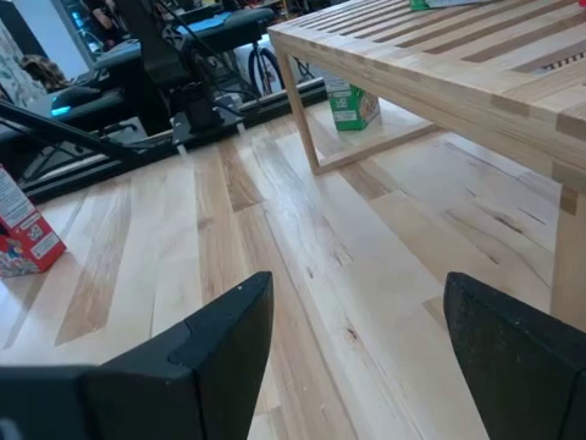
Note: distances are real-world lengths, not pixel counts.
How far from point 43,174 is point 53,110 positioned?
52.2cm

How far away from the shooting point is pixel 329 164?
0.488 m

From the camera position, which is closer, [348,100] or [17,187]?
[17,187]

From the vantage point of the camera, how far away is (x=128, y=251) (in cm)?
47.3

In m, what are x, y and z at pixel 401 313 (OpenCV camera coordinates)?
(0.077, 0.067, 0.275)

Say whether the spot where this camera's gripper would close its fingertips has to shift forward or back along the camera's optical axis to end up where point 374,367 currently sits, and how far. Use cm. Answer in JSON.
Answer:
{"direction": "forward", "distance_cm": 13.9}

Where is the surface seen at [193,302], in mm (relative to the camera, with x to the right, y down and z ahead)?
(-87, 73, 358)

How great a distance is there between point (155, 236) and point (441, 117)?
40.7 centimetres

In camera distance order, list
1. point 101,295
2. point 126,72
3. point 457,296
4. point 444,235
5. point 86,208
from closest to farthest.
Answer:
point 457,296
point 444,235
point 101,295
point 86,208
point 126,72

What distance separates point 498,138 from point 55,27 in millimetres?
5588

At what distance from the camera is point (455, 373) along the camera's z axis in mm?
225

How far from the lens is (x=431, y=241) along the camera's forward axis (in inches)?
12.89

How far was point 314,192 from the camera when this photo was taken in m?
0.456

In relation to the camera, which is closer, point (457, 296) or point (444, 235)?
point (457, 296)

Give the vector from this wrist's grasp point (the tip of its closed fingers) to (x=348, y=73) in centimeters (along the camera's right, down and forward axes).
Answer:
(1.2, -10.1, 11.1)

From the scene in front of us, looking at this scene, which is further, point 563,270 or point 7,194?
point 7,194

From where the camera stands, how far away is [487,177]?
0.378 m

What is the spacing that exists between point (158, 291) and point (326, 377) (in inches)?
8.10

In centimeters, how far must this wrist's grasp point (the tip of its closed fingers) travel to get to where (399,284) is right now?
20.2

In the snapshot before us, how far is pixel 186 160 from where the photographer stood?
2.177 ft

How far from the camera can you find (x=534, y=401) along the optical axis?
6.4 centimetres

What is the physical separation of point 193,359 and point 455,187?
369 millimetres

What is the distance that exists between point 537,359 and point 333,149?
490mm

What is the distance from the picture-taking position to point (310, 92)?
724 millimetres

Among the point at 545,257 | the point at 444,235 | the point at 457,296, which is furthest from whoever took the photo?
the point at 444,235

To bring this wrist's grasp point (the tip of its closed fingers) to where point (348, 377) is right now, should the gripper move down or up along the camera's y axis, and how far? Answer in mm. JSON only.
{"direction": "down", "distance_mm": 80}

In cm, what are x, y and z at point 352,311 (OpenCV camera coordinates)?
(4.5, 6.8, 29.1)
